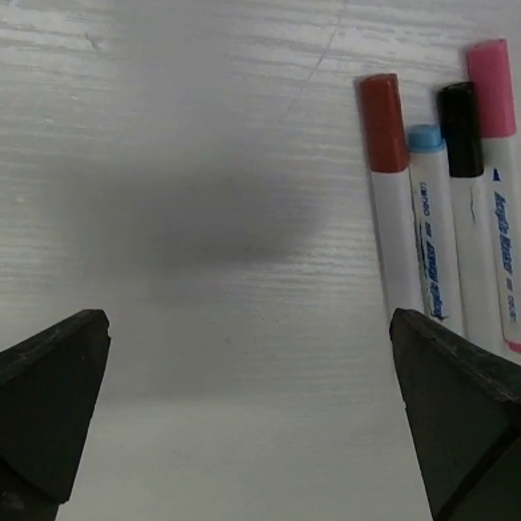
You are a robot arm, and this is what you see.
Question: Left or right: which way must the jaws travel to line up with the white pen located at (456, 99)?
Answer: right

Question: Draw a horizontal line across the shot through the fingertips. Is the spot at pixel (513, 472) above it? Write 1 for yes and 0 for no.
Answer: 0

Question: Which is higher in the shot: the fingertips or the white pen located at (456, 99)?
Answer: the white pen located at (456, 99)

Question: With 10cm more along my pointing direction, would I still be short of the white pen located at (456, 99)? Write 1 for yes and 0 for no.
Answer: 0

